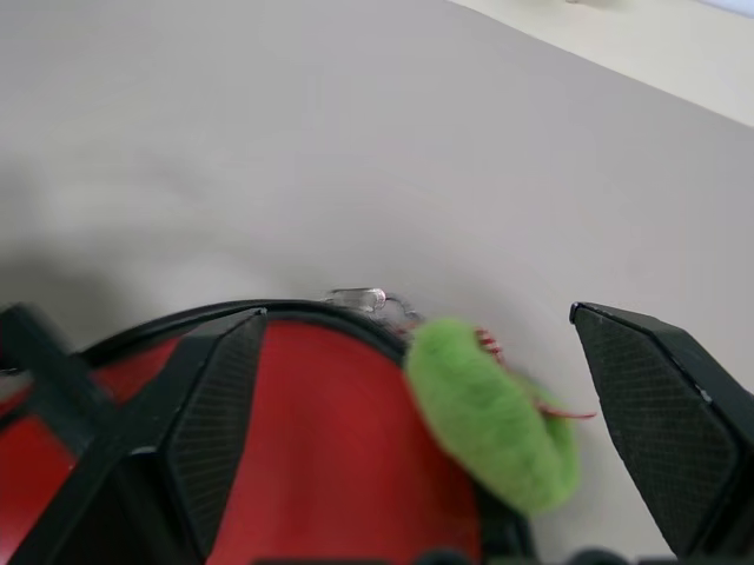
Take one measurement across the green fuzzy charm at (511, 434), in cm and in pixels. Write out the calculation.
True size ≈ 6.3 cm
Opposite edges: (410, 347), (574, 489)
Apparent size = sqrt((574 - 410)^2 + (489 - 347)^2) = 217 px
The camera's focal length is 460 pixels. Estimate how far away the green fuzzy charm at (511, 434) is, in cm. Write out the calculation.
Distance from the camera = focal length * true size / apparent size = 460 * 6.3 / 217 = 13.4 cm
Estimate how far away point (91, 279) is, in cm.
20.6
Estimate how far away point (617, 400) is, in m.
0.086
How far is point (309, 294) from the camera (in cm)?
20.4
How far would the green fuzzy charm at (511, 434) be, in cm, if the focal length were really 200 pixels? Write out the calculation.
Distance from the camera = focal length * true size / apparent size = 200 * 6.3 / 217 = 5.8 cm
